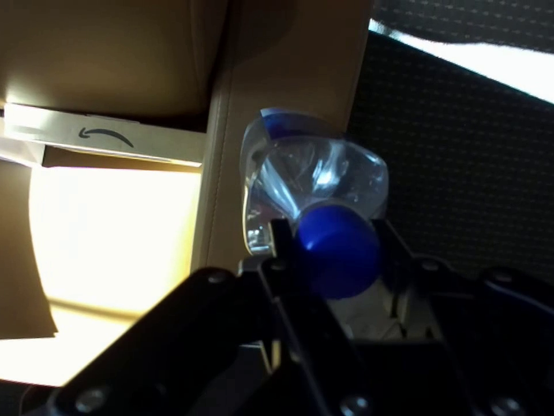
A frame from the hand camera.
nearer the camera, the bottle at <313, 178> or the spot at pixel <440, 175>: bottle at <313, 178>
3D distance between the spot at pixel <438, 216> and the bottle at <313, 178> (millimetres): 992
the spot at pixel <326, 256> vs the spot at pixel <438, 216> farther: spot at pixel <438, 216>
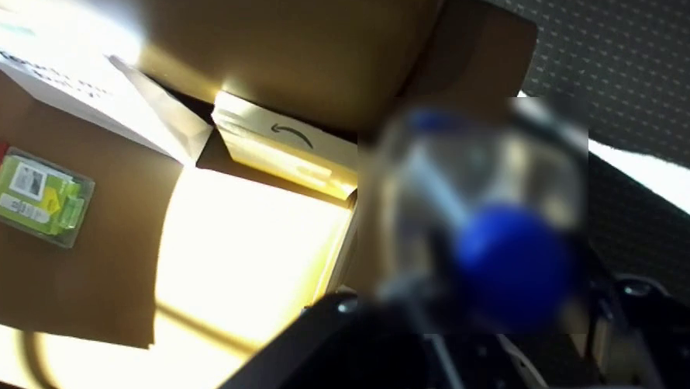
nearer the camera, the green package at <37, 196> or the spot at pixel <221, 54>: spot at pixel <221, 54>
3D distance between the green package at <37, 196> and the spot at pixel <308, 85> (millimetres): 461
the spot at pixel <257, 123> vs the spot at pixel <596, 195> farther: spot at pixel <596, 195>
